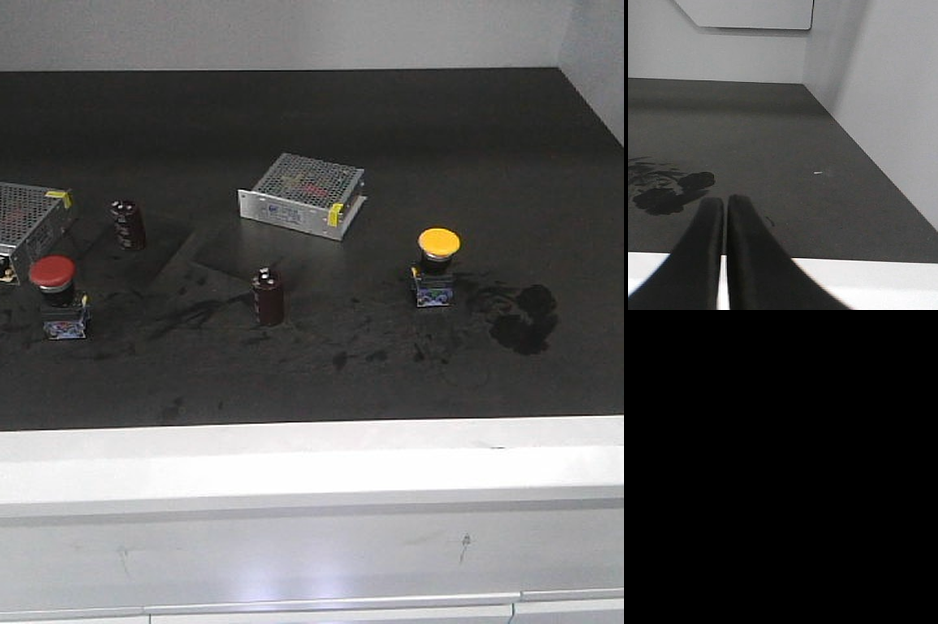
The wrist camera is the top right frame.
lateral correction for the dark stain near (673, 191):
Left
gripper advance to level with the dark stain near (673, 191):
25.7 centimetres
